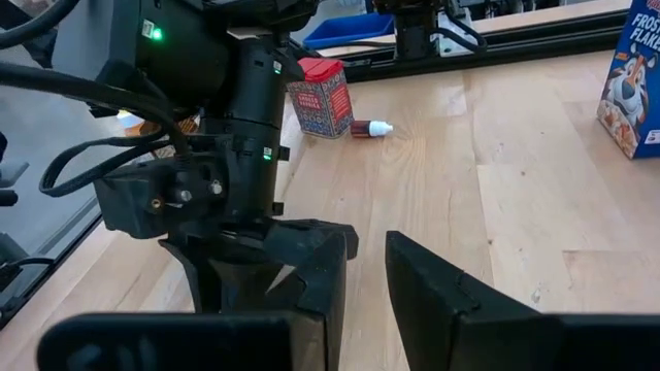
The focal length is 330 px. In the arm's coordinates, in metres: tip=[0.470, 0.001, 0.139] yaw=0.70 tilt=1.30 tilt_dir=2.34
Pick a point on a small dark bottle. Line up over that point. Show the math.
Small dark bottle: at (369, 128)
Going straight down, the gripper lands: below the picture
Offset right in the picture ≈ 0.010 m
Offset up in the picture ≈ 0.270 m
Picture right, in the arm's axes = (cos(yaw), sin(yaw)) = (cos(0.70), sin(0.70)) = (0.765, 0.644)
Picture up, in the arm's axes = (-sin(yaw), cos(yaw)) = (-0.644, 0.765)
Move = offset right × picture right + offset up × picture up = 0.010 × (0.765, 0.644) + 0.270 × (-0.644, 0.765) = (-0.166, 0.213) m
Goal = tip + move = (0.470, 0.001) + (-0.166, 0.213) = (0.304, 0.214) m
Distance to move = √((-0.166)² + 0.213²) = 0.270 m
Lined up to begin with (within 0.02 m)? 0.270 ≥ 0.02, so no
